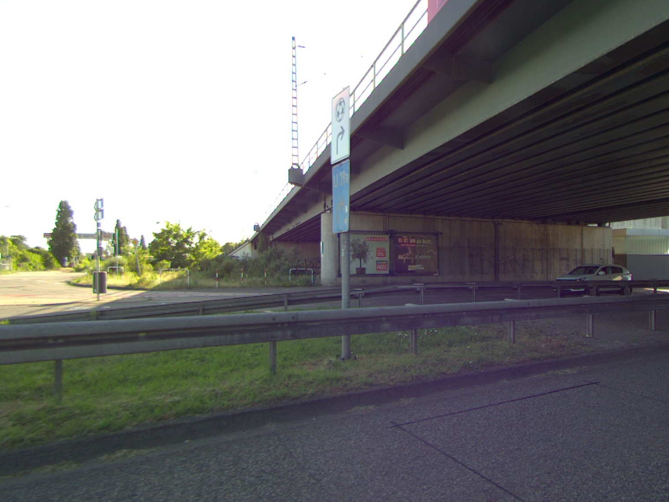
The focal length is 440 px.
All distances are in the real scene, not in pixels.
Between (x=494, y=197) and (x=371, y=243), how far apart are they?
834 centimetres

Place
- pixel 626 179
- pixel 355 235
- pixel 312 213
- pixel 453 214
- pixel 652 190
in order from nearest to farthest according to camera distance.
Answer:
pixel 626 179, pixel 652 190, pixel 355 235, pixel 453 214, pixel 312 213

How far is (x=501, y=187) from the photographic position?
22088 millimetres

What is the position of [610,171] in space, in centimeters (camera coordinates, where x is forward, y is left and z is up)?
(1761, -1167, 322)

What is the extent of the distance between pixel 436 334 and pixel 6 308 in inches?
473

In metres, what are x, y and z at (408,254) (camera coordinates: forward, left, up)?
(29.84, -5.16, -0.22)

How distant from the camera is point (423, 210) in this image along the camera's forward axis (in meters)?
31.1

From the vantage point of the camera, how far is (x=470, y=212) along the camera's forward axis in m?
32.7

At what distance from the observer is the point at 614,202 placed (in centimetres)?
2885

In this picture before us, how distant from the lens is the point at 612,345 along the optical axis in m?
6.60

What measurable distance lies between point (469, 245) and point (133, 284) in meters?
22.4

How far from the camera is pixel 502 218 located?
33135 mm

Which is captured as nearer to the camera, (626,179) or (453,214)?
(626,179)

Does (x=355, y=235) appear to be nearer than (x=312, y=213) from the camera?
Yes

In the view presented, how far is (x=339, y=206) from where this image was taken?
5.84 m

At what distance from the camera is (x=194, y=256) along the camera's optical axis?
54.2 m

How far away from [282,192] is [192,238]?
745 inches

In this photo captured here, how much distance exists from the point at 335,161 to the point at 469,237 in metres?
27.9

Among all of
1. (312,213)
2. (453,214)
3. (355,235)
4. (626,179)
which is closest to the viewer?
(626,179)

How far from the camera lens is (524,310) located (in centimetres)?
647

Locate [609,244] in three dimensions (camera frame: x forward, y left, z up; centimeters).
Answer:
(3837, -2545, 57)

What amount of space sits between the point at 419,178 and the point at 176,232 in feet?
131
